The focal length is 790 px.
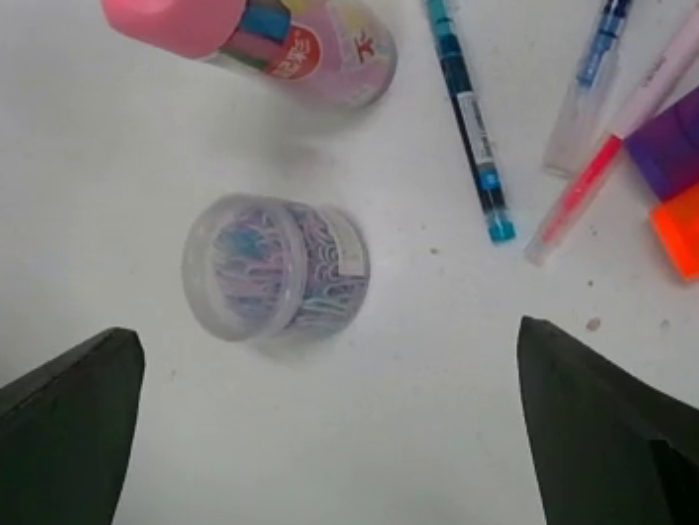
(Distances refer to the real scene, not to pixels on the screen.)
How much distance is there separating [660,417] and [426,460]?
0.23 metres

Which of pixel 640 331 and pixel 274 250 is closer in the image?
pixel 640 331

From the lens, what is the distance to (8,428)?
96 mm

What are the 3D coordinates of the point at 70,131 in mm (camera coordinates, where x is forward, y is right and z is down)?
(464, -166, -78)

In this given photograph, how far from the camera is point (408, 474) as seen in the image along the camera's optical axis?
0.32 m

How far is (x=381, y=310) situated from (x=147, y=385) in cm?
15.3

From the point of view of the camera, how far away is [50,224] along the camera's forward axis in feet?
1.55

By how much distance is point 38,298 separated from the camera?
47.6cm

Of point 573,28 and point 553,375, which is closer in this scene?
point 553,375

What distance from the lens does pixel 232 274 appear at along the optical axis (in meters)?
0.32

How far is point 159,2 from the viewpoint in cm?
23.6

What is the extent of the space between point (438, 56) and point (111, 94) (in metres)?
0.21

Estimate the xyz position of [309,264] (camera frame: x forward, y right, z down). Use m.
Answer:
(0.302, -0.015, 0.001)

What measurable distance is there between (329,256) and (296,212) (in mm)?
22

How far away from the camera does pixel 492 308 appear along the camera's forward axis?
0.986ft

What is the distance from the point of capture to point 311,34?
28.3 centimetres
